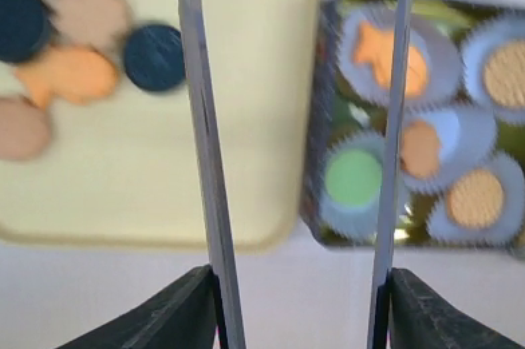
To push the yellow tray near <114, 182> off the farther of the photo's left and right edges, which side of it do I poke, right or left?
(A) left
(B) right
A
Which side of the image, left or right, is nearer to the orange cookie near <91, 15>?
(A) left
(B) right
A
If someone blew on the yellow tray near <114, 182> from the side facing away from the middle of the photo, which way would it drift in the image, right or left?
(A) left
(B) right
B
